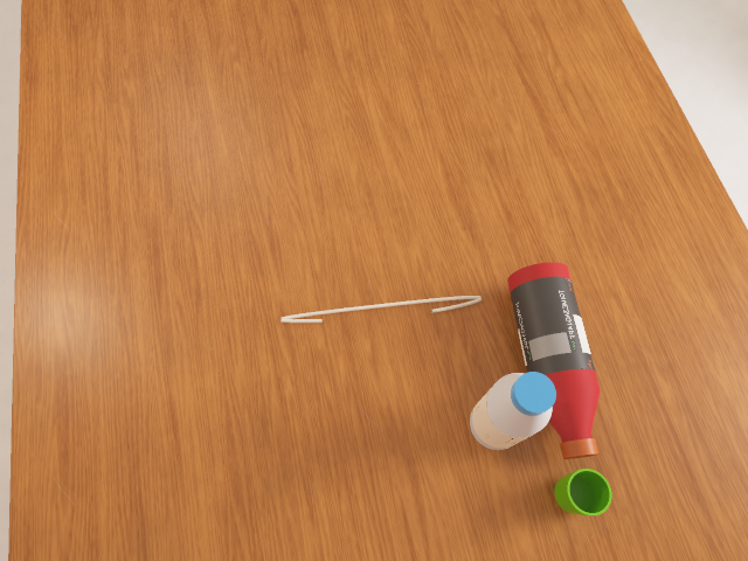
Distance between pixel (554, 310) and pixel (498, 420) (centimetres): 13.1cm
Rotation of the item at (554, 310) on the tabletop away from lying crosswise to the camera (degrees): 84 deg
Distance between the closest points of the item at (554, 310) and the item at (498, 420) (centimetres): 1.0cm
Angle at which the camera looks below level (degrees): 67 deg
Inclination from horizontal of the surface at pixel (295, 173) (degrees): 0 deg
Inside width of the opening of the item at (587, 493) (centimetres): 3.3cm
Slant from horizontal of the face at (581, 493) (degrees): 0 deg
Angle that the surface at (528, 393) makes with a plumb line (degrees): 90 deg
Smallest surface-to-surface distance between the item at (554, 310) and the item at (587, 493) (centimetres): 1.1cm
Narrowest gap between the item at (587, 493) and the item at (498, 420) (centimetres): 4.7cm
